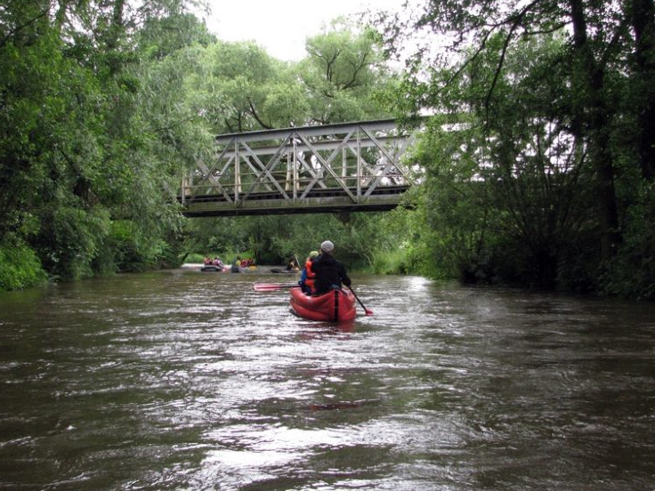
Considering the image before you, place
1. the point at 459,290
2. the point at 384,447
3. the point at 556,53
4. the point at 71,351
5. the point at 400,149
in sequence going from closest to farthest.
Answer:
the point at 384,447 < the point at 71,351 < the point at 556,53 < the point at 459,290 < the point at 400,149

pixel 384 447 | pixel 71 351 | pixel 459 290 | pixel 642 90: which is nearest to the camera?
pixel 384 447

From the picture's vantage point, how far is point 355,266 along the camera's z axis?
34.6 metres

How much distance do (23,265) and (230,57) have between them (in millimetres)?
22583

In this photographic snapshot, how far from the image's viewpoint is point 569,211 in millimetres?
17072

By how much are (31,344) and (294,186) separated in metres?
22.3

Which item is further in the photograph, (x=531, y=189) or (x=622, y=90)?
(x=531, y=189)

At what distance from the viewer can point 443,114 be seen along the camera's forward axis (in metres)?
17.2

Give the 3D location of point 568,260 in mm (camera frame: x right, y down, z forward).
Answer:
(6607, 400, 17326)

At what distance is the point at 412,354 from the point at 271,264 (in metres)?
32.7

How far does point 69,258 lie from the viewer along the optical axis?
22.6 m

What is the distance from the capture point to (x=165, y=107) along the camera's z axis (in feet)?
65.6

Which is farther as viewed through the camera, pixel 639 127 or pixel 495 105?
pixel 495 105

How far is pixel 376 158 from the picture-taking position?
36121mm

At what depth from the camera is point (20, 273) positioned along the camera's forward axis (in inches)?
741

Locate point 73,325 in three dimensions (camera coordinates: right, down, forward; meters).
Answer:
(-4.08, 1.28, 10.19)

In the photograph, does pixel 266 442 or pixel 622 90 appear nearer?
pixel 266 442

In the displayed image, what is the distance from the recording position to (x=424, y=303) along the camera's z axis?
552 inches

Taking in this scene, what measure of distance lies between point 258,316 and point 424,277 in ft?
49.1

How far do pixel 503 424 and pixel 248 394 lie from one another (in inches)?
85.4

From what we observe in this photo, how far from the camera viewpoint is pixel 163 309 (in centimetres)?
1274

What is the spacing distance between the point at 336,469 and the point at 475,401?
193 cm

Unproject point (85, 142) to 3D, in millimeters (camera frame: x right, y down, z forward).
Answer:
(-5348, -2277, 13936)
